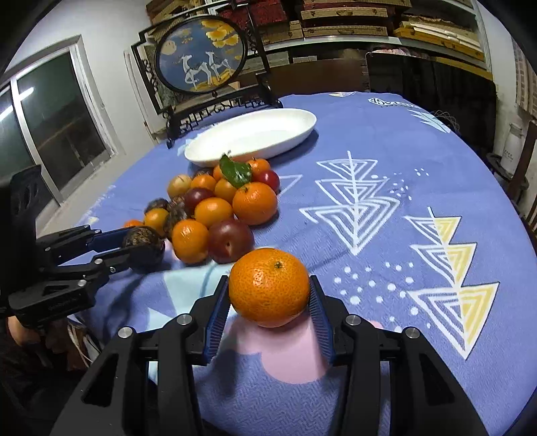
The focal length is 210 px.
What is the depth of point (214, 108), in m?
0.60
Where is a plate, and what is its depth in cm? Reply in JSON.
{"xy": [252, 138], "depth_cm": 40.0}
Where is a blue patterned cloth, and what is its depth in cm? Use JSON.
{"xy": [369, 168], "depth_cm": 24.0}
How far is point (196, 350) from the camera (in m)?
0.06
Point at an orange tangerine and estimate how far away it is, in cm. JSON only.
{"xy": [269, 288], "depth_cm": 9.7}
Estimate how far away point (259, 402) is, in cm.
8.4
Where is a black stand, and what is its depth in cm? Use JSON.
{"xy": [201, 57], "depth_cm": 46.7}
